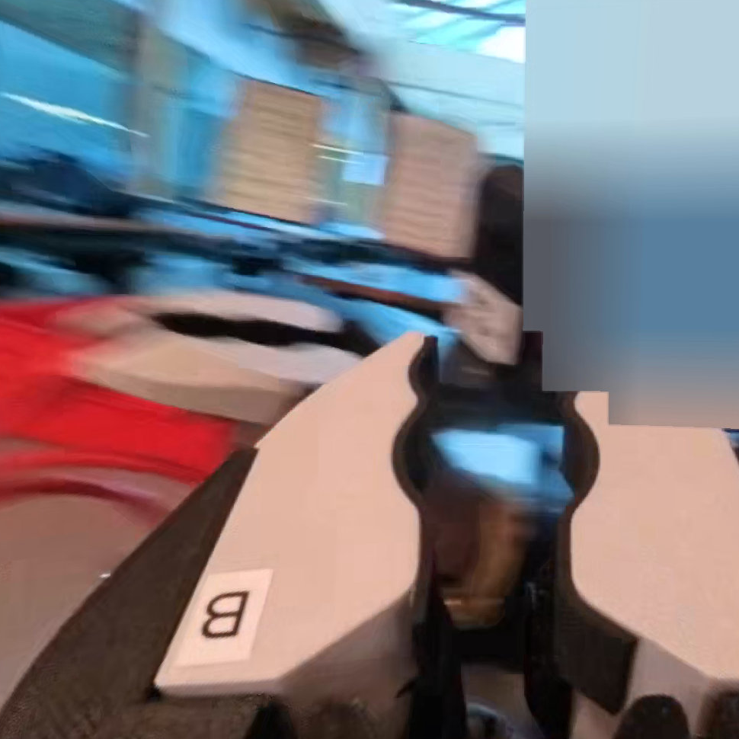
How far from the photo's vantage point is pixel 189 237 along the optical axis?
11.453 ft

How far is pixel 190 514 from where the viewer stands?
0.089 m

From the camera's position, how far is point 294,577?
76 millimetres

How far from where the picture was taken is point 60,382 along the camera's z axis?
1.840 ft

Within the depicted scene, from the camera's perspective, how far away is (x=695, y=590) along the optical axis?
0.064 meters

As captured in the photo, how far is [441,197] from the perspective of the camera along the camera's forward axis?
1586mm

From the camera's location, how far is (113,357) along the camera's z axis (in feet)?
0.624

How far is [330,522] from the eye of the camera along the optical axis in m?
0.083
